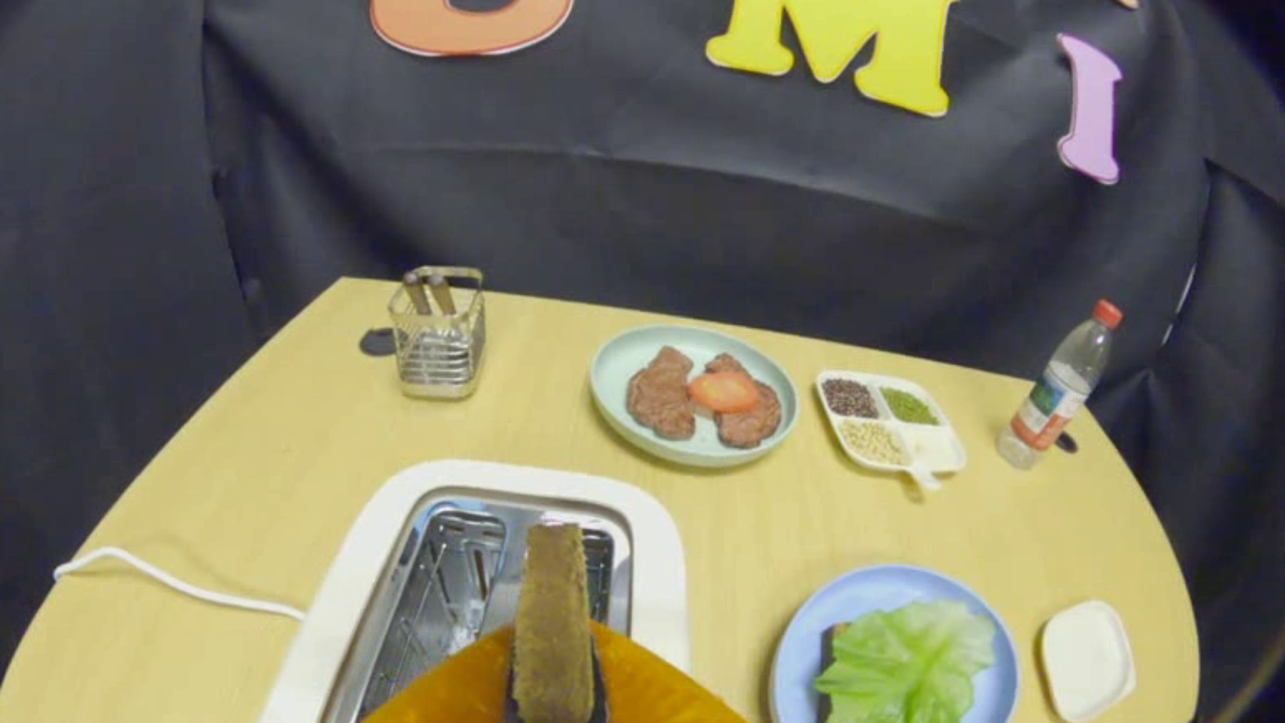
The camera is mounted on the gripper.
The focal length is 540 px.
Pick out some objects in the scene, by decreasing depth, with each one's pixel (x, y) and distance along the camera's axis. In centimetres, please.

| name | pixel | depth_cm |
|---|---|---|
| light green plate | [625, 354] | 54.2 |
| tomato slice | [722, 392] | 48.9 |
| cooked meat patty | [659, 398] | 48.7 |
| cooked meat patty | [738, 430] | 45.6 |
| white divided sauce dish | [927, 451] | 44.1 |
| metal wire basket | [438, 314] | 42.9 |

